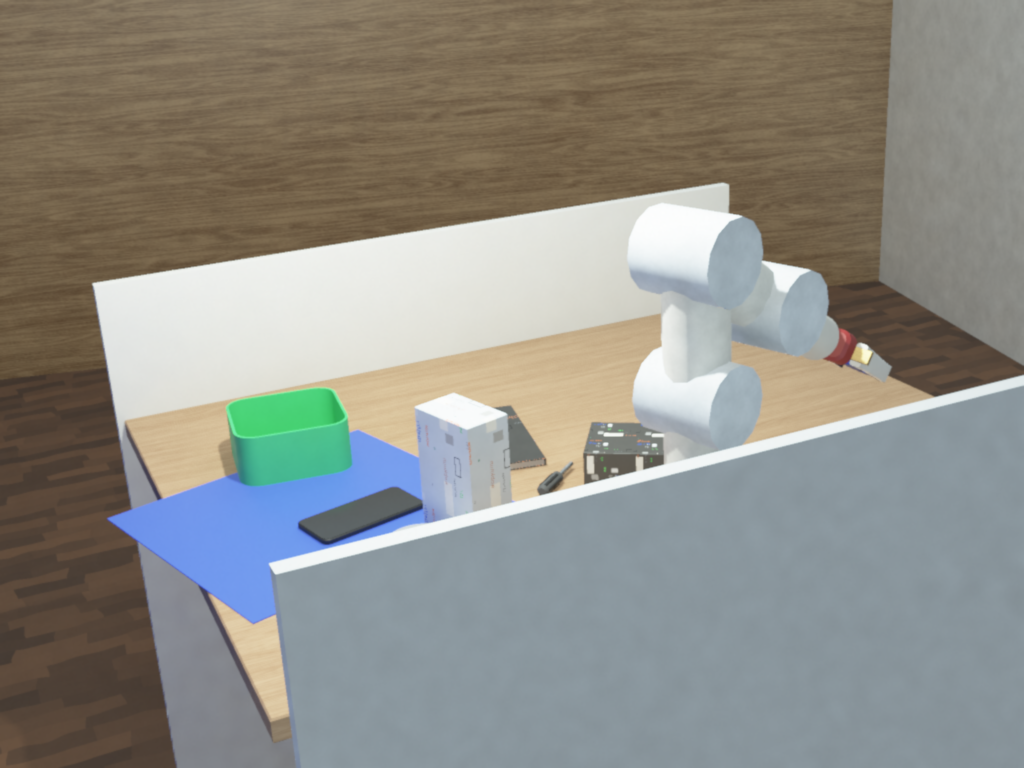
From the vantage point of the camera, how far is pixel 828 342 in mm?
1566

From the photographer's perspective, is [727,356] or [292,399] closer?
[727,356]

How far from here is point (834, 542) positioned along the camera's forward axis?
1.274 meters

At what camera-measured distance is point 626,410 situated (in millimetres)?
1955

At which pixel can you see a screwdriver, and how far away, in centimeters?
[553, 480], 170.4 centimeters

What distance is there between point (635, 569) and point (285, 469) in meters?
0.724

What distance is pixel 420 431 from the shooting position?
1.563 meters

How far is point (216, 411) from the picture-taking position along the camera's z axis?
6.689 feet

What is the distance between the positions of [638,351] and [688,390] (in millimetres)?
791

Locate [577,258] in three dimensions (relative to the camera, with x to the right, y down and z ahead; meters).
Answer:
(0.114, -0.219, 2.273)

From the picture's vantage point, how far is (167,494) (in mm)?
1761

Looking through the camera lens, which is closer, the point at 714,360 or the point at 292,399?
the point at 714,360

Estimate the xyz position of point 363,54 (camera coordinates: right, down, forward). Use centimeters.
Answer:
(-53.8, -119.4, 472.5)

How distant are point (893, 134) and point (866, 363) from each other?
387.2cm

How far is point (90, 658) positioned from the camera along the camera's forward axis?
3023 mm

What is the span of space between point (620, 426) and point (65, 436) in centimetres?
301.5

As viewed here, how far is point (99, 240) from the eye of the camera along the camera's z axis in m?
4.765

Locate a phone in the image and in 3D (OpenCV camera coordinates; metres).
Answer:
(360, 515), at (-0.192, 0.166, 1.649)

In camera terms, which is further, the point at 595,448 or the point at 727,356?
the point at 595,448
